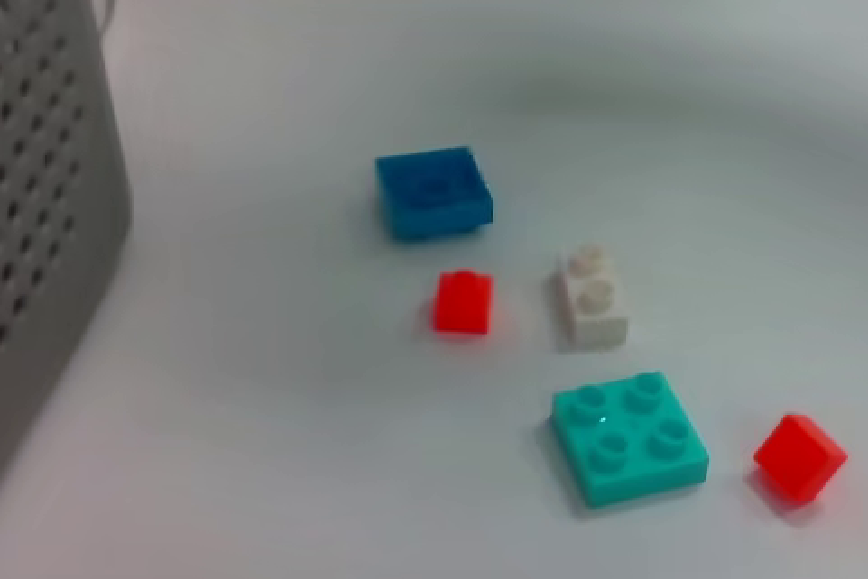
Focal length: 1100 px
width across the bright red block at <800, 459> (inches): 0.7
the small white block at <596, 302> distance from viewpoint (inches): 12.2
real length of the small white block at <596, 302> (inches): 1.2
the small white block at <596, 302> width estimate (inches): 0.6
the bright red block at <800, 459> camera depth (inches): 10.7
